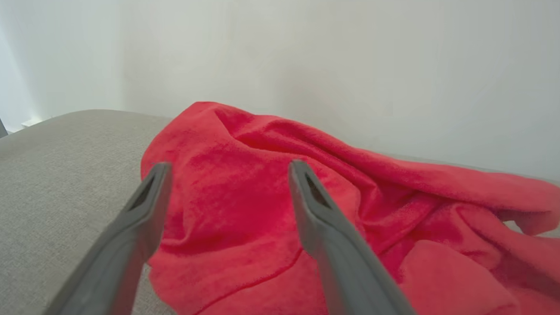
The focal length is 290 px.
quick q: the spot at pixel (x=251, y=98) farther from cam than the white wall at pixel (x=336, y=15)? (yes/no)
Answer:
Yes.
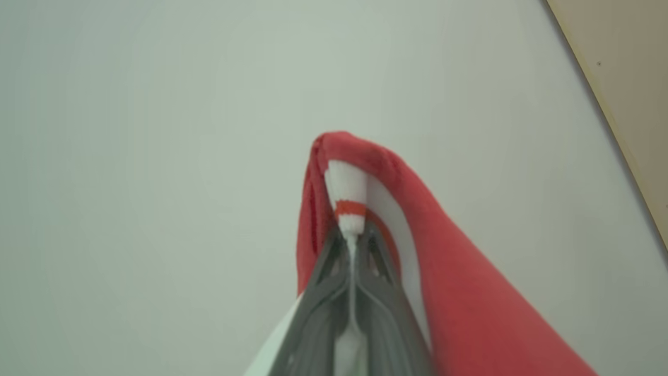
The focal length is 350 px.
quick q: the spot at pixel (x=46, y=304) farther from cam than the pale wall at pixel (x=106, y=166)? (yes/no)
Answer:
No.
